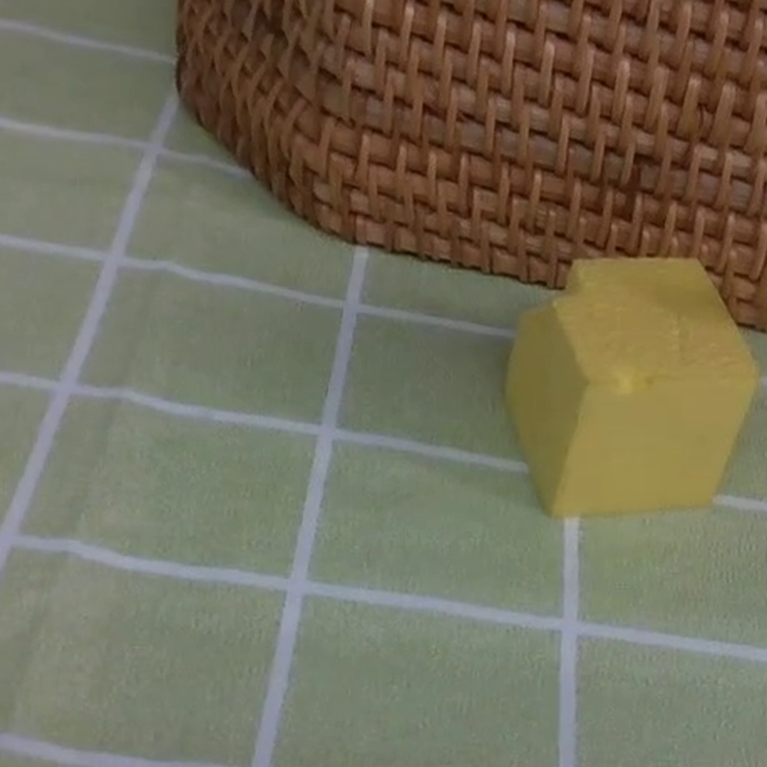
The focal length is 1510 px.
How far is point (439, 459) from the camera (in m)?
0.277
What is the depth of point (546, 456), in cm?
27.4
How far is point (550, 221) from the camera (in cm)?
31.0
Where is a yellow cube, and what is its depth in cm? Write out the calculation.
Position in the image: (630, 365)
Opposite edges: (632, 260), (632, 511)
Apparent size = 511 - 260 = 251 px
True size ≈ 4.6 cm
Distance from the camera = focal length × true size / apparent size = 1510 × 4.6 / 251 = 27.7 cm
